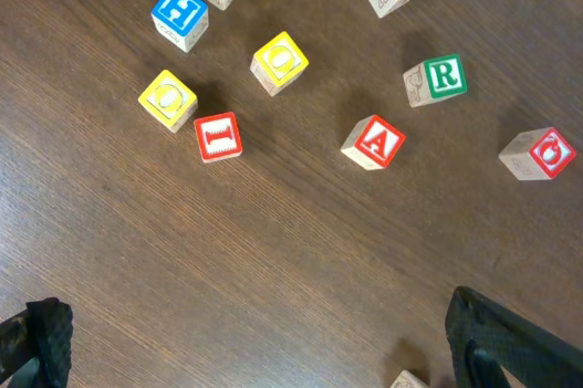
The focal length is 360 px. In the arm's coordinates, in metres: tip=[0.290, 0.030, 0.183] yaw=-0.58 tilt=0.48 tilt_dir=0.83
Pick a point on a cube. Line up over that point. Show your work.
Cube: at (539, 154)
Where the gripper would land: (226, 236)
Offset right in the picture ≈ 0.242 m
Offset up in the picture ≈ 0.068 m
Picture right, in the arm's axes = (cos(yaw), sin(yaw)) = (cos(-0.58), sin(-0.58)) = (0.836, -0.548)
Picture up, in the arm's axes = (-sin(yaw), cos(yaw)) = (0.548, 0.836)
Move = offset right · picture right + offset up · picture up = 0.242 · (0.836, -0.548) + 0.068 · (0.548, 0.836) = (0.240, -0.076) m
Goal = tip + move = (0.290, 0.030) + (0.240, -0.076) = (0.530, -0.046) m
Distance to move = √(0.240² + (-0.076)²) = 0.252 m
Lined up to begin with (within 0.02 m)? 0.252 ≥ 0.02, so no
